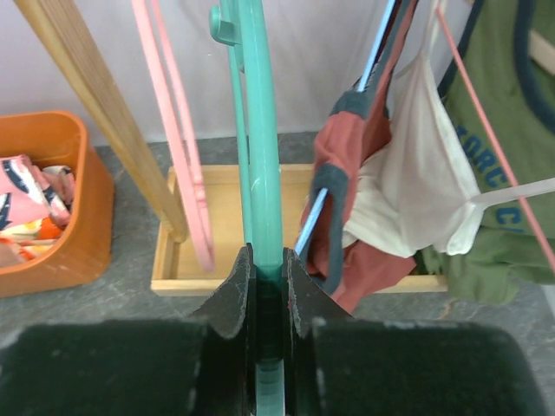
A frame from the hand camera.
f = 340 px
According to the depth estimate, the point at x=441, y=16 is 14.7 inches from the camera.
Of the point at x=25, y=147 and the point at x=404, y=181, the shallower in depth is the point at x=404, y=181.
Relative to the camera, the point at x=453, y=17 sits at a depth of 16.2 inches.
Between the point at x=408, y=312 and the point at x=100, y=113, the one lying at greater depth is the point at x=408, y=312.
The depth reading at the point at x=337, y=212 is 10.3 inches.
